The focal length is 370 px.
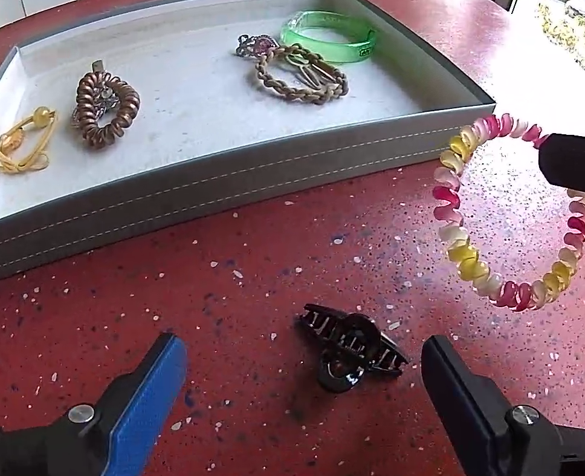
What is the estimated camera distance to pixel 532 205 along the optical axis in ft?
0.600

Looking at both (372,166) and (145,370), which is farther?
(372,166)

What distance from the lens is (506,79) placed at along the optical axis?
27.1cm

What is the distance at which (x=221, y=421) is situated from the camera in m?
0.115

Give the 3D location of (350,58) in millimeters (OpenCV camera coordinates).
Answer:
(40, -126, 237)

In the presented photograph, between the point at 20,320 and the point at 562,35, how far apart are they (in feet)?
16.617

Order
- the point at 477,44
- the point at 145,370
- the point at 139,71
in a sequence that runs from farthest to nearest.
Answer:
1. the point at 477,44
2. the point at 139,71
3. the point at 145,370

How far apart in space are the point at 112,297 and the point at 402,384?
119 mm

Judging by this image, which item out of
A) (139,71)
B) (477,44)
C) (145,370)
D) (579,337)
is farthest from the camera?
(477,44)

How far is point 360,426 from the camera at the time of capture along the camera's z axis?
117mm

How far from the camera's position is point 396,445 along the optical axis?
113mm

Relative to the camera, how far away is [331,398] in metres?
0.122

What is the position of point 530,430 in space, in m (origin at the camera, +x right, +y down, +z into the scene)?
(0.052, 0.042, 0.061)

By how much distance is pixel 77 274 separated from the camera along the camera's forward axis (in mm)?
144

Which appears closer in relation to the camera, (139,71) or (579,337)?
(579,337)

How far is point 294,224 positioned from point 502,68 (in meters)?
0.275

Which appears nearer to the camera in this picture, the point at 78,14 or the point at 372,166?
the point at 372,166

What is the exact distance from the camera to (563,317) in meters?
0.143

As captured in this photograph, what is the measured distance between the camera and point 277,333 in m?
0.136

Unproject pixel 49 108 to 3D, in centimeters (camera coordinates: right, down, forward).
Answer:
(-16.9, -8.9, 20.8)

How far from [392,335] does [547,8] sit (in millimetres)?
5017

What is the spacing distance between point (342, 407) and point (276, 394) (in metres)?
0.024

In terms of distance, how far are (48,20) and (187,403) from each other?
462 mm
